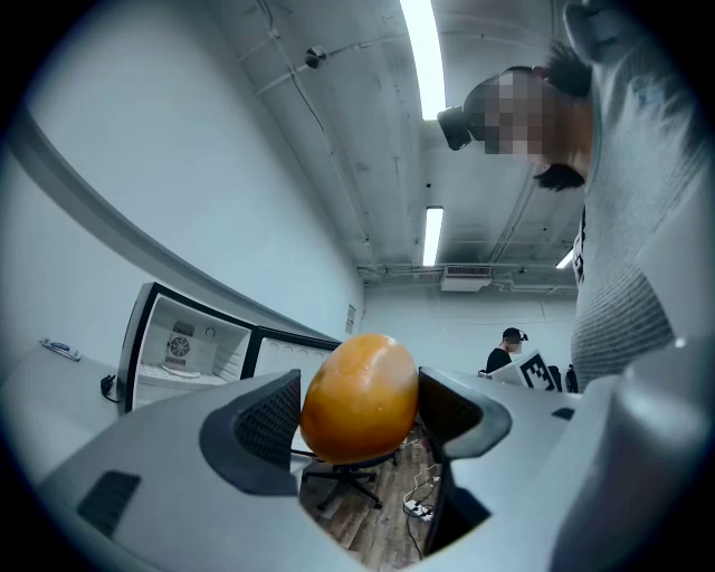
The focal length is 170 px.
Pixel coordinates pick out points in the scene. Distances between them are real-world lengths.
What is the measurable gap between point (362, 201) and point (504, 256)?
3045 mm

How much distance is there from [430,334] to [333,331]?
1.98 m

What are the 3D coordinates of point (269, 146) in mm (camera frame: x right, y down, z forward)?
(-897, -1416, 1306)

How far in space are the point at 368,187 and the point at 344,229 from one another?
2.670 feet

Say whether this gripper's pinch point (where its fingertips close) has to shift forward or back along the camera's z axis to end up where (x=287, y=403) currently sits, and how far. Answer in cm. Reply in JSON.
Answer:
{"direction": "back", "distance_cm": 4.2}

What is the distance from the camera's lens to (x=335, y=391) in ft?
0.23

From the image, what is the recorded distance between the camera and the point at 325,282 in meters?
2.40

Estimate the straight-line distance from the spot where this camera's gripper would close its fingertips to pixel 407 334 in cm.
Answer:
352.5

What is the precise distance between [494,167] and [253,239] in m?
2.95

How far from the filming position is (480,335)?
287.3 centimetres

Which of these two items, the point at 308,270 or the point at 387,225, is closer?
the point at 308,270

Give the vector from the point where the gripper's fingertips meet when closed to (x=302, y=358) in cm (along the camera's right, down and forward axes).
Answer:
(-22.2, 22.1, 48.9)

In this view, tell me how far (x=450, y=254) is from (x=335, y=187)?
8.432 feet

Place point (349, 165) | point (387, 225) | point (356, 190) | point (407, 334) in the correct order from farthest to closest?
point (407, 334) → point (387, 225) → point (356, 190) → point (349, 165)

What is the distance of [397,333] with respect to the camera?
3.42 meters

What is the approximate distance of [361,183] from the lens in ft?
7.13

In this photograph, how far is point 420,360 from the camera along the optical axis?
9.984 ft

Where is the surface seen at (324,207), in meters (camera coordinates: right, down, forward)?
(-0.506, -1.187, 2.367)

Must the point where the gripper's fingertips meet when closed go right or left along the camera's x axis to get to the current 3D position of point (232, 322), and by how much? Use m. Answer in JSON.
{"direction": "left", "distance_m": 0.471}

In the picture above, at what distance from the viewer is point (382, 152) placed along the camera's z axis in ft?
5.74

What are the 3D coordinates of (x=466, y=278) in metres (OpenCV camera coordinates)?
(2.001, -0.141, 2.819)

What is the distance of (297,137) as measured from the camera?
1.51 metres

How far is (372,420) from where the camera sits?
0.06 m

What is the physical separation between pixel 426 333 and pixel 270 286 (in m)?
2.98

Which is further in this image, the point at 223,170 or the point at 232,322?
the point at 223,170

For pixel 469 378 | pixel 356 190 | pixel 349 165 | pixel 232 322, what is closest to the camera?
pixel 469 378

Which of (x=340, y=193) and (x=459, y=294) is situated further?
(x=459, y=294)
